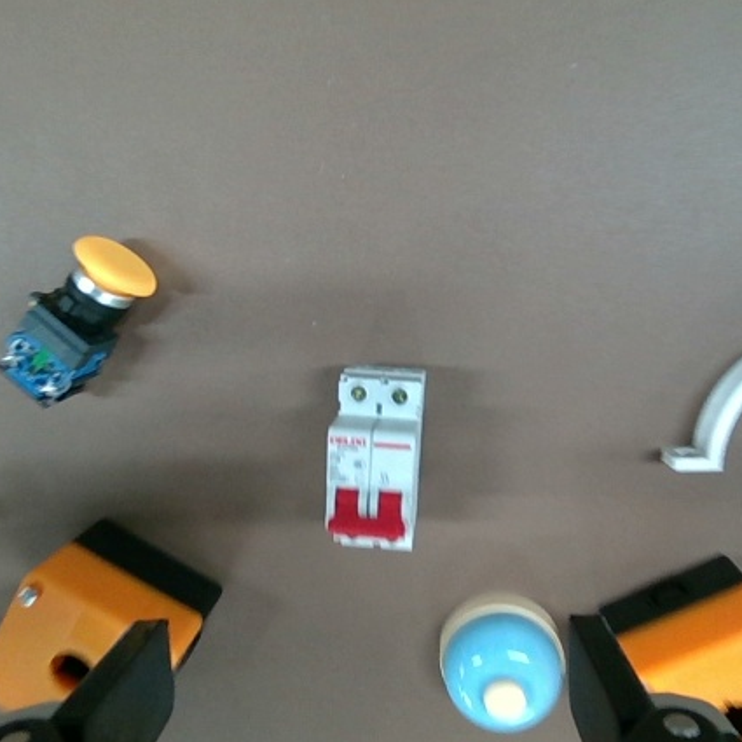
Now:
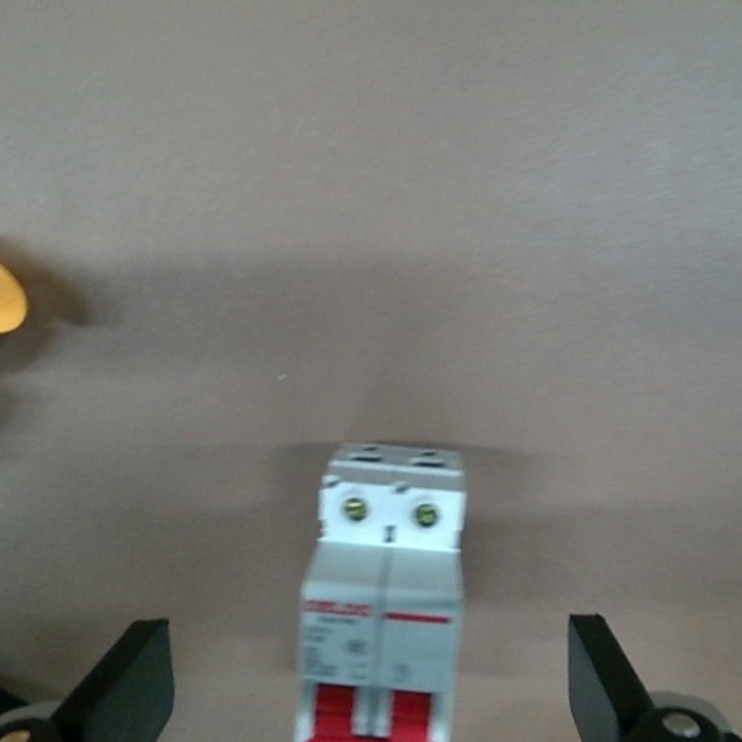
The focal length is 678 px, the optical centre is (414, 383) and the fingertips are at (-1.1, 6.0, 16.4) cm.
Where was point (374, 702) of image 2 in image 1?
[369, 497]
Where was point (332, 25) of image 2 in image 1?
[342, 105]
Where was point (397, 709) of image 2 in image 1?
[382, 501]
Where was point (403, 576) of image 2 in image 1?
[385, 426]
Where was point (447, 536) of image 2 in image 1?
[412, 409]
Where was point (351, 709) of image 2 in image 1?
[357, 502]
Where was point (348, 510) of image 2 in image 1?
[354, 394]
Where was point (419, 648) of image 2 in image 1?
[394, 464]
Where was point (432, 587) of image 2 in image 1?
[401, 431]
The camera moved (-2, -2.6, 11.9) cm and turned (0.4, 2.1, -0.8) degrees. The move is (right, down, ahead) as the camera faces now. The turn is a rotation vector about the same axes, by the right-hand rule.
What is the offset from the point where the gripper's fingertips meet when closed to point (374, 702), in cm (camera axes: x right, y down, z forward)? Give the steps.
Match in image 1: (369, 497)
Lens distortion: small
Without the rotation = (369, 497) rotated by (-0.4, -2.1, 0.8) degrees = (342, 501)
Shift in y = 501 - 702 = -201 px
Pixels from centre = 501 - 383 = 118 px
Depth = (focal length * move down - pixels from centre * move ahead) / shift = (678 * (-2.6) - 118 * 11.9) / (-201) = (-1762.8 - 1404.2) / (-201) = -3167 / (-201) = 15.8 cm
Right of the camera = (x - centre x) * depth / focal length = (374 - 414) * 15.8 / 678 = -0.9 cm
Down from the camera = (y - centre y) * depth / focal length = (702 - 383) * 15.8 / 678 = 7.4 cm
Offset = (right, down, depth) - fingertips = (-0.9, 7.4, 15.8) - (-1.1, 6.0, 16.4) = (0.2, 1.4, -0.6) cm
Is that point where the fingertips would close? maybe
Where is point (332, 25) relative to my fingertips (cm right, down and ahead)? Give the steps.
Match in image 1: (342, 105)
Lens distortion: small
Without the rotation = (342, 105) rotated by (-0.4, -2.1, 0.8) degrees = (321, 108)
Shift in y = 108 - 25 = 83 px
Pixels from centre = 108 - 383 = -275 px
Depth = (focal length * move down - pixels from centre * move ahead) / shift = (678 * (-2.6) - (-275) * 11.9) / 83 = (-1762.8 - (-3272.5)) / 83 = 1509.7 / 83 = 18.2 cm
Right of the camera = (x - centre x) * depth / focal length = (332 - 414) * 18.2 / 678 = -2.2 cm
Down from the camera = (y - centre y) * depth / focal length = (25 - 383) * 18.2 / 678 = -9.6 cm
Offset = (right, down, depth) - fingertips = (-2.2, -9.6, 18.2) - (-1.1, 6.0, 16.4) = (-1.1, -15.6, 1.8) cm
Is that point where the fingertips would close? no
